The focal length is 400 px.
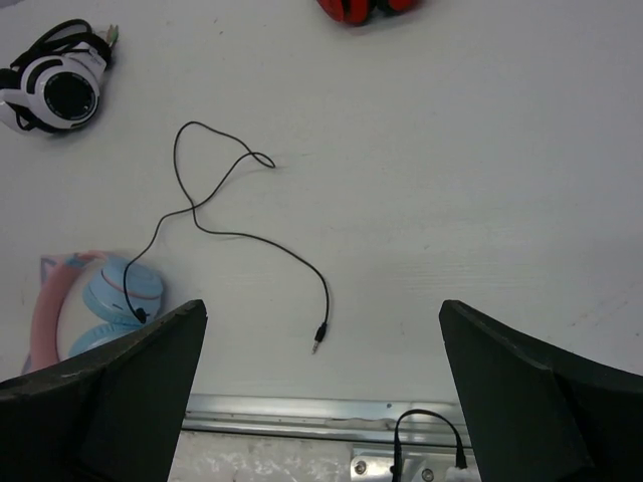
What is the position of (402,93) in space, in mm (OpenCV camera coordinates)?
(85, -169, 442)

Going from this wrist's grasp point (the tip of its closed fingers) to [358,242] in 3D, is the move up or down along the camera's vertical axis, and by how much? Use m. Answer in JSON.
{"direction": "up", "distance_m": 0.025}

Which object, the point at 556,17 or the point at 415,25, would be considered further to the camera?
the point at 415,25

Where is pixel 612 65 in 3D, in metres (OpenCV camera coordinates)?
(0.277, -0.173, 0.379)

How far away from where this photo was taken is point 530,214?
370 millimetres

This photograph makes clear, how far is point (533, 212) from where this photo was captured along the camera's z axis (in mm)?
370

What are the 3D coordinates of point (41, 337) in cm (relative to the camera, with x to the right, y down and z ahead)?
(-37.5, 12.4, 51.5)

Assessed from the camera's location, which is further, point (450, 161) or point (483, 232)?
point (450, 161)

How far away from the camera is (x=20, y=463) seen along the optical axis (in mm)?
60

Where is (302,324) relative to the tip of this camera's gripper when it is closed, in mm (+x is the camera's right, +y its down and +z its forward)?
(-23, 62, 267)

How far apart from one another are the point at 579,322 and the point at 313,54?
1.364 feet

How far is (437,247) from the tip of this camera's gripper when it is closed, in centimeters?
26.7

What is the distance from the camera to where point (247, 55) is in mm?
529

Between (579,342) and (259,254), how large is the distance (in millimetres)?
323

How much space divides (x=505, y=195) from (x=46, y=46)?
674 millimetres

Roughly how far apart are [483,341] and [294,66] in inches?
18.61

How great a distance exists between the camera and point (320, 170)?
1.482 feet

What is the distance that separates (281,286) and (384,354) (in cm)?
13.1

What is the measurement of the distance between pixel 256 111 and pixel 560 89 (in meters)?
0.34

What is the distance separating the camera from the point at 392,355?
14.96 inches

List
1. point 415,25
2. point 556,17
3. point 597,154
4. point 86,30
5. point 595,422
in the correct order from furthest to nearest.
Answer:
point 86,30
point 415,25
point 556,17
point 597,154
point 595,422

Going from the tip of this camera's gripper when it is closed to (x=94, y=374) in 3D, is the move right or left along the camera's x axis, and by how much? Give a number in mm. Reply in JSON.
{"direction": "left", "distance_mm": 45}

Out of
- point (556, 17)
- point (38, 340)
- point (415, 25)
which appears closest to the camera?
point (556, 17)

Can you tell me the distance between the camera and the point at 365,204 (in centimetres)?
42.5

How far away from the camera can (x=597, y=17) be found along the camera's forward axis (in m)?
0.40

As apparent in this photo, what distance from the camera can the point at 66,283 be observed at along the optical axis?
52.4cm

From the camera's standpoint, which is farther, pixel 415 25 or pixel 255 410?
pixel 415 25
